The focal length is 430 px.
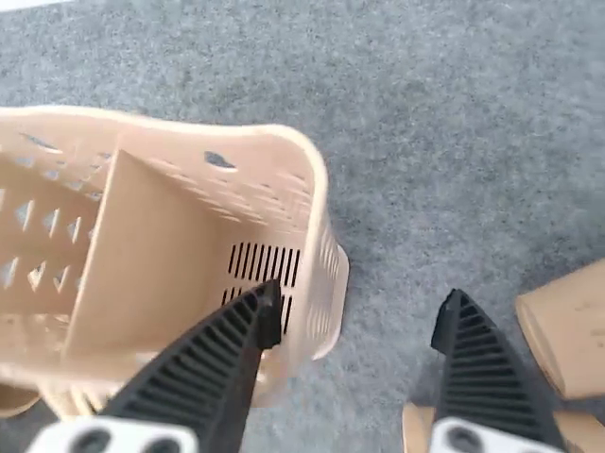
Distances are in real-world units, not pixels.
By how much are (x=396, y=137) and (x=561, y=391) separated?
166mm

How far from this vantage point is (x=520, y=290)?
0.812ft

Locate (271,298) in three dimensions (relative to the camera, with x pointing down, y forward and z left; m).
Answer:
(0.020, 0.120, 0.012)

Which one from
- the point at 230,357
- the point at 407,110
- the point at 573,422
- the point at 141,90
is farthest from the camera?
the point at 141,90

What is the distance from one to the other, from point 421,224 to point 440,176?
32 millimetres

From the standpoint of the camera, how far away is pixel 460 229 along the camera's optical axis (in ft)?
0.85

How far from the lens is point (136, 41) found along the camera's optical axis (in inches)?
12.56

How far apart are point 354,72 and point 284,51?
52 mm

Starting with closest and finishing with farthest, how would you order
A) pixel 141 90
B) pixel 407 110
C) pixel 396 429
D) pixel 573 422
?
pixel 573 422 < pixel 396 429 < pixel 407 110 < pixel 141 90

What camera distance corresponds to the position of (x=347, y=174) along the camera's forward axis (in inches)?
10.82

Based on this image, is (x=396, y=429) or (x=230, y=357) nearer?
(x=230, y=357)

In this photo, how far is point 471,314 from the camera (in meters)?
0.11

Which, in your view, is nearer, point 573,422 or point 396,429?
point 573,422

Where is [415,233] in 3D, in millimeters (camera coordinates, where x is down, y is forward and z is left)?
(4, 262, -63)

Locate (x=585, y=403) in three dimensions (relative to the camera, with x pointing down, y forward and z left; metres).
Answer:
(0.096, 0.232, -0.149)

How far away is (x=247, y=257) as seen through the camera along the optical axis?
0.27 m

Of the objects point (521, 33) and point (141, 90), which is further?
point (141, 90)

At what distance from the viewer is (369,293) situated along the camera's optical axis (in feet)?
0.85

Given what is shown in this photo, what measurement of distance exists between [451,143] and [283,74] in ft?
0.40

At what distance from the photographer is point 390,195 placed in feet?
0.88

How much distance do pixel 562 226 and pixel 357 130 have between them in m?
0.14

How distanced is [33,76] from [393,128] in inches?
10.94

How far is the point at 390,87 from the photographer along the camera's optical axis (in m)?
0.28
